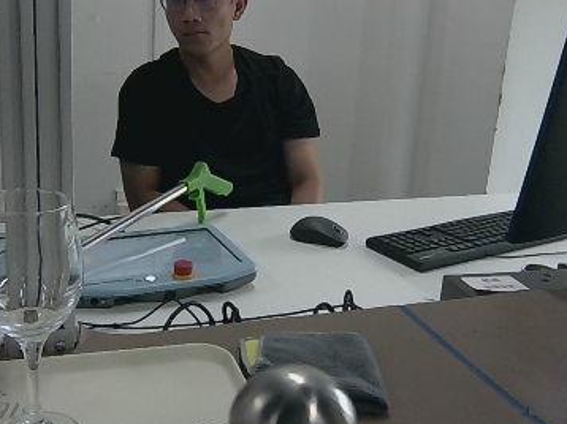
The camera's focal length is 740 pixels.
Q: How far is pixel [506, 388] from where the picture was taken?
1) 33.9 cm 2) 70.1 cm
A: 2
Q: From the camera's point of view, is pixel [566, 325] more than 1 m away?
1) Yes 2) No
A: 2
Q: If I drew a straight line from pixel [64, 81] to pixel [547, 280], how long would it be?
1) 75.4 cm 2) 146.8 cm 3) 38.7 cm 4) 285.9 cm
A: 1
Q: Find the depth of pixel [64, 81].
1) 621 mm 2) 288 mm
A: 1
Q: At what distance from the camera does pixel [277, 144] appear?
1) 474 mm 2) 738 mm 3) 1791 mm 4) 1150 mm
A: 3
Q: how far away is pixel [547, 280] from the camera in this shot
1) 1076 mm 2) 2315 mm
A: 1
